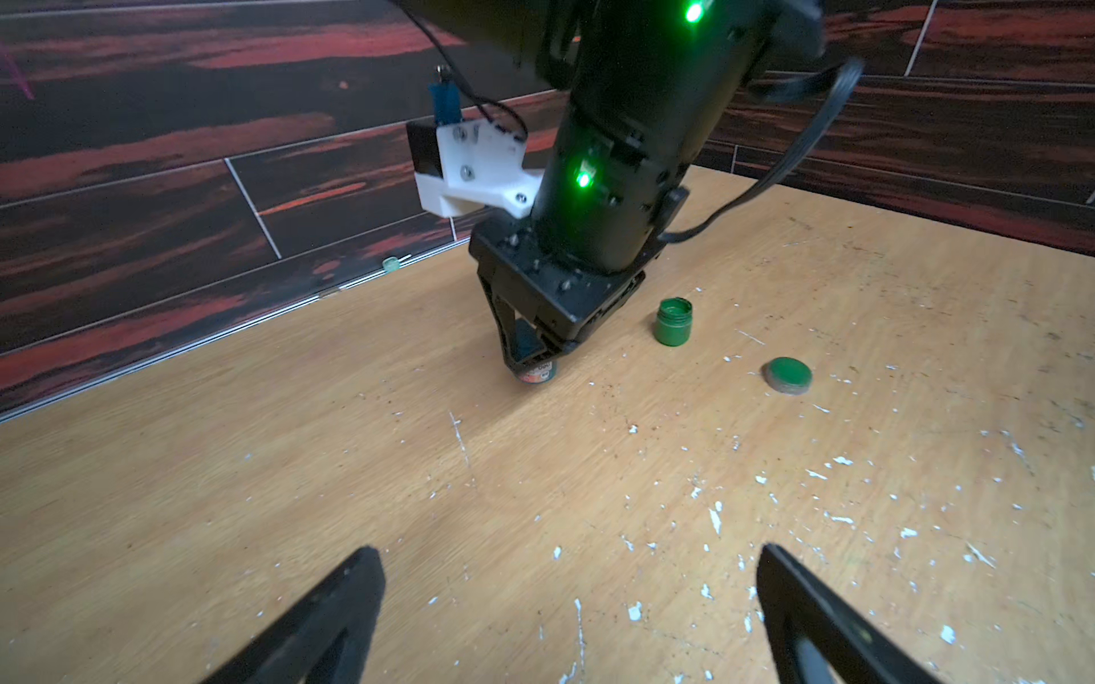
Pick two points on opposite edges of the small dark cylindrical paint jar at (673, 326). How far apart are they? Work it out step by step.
True size ≈ 4.3 cm
Edge pixels: (673, 298), (673, 346)
Apparent size = 346 − 298 = 48 px
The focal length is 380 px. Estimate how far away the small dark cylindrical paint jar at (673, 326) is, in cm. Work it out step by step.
Distance = focal length × true size / apparent size = 380 × 4.3 / 48 = 34.0 cm
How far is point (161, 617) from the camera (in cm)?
22.1
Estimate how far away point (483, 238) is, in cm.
17.6
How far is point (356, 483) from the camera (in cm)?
27.6
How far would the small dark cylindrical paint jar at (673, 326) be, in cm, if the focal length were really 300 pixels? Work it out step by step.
Distance = focal length × true size / apparent size = 300 × 4.3 / 48 = 26.9 cm
